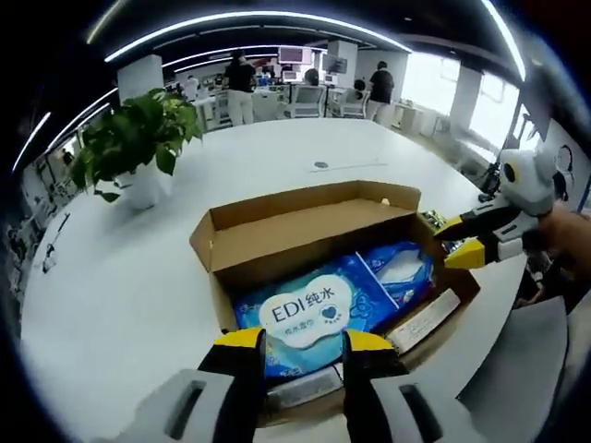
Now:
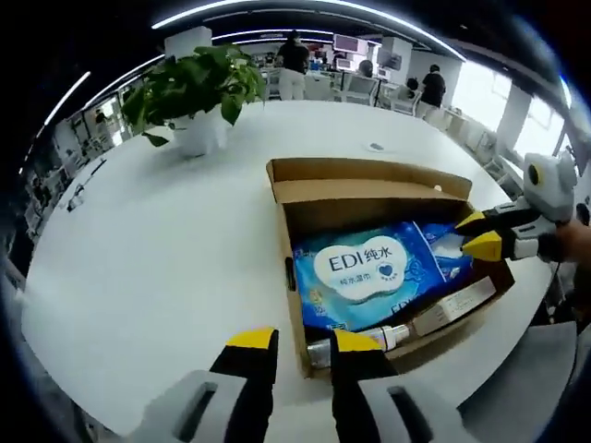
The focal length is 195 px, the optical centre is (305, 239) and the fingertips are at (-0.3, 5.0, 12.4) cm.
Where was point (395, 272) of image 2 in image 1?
[339, 312]
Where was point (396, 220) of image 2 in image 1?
[338, 254]
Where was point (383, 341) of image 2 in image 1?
[337, 378]
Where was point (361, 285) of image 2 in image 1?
[305, 332]
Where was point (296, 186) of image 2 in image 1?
[236, 236]
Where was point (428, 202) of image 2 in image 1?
[371, 227]
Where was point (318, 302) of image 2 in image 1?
[268, 352]
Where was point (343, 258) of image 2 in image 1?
[286, 307]
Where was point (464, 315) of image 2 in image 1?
[420, 341]
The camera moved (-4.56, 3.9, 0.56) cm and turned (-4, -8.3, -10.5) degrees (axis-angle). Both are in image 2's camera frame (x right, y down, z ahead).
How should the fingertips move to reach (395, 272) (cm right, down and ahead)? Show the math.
In image 1: (339, 312)
Lens distortion: too large to triangulate
Estimated depth ≈ 19.6 cm
Right of the camera ≈ 10.0 cm
Down from the camera ≈ 3.6 cm
Offset = (right, down, depth) - fingertips = (10.0, 3.6, 19.6) - (-0.3, 5.0, 12.4) = (10.3, -1.4, 7.2) cm
Would closing now pinch that exact spot? no
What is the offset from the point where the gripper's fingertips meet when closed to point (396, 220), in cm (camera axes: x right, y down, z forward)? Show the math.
In image 1: (338, 254)
Lens distortion: too large to triangulate
Estimated depth ≈ 23.3 cm
Right of the camera ≈ 11.9 cm
Down from the camera ≈ -2.6 cm
Offset = (right, down, depth) - fingertips = (11.9, -2.6, 23.3) - (-0.3, 5.0, 12.4) = (12.2, -7.6, 10.9) cm
Would closing now pinch that exact spot? no
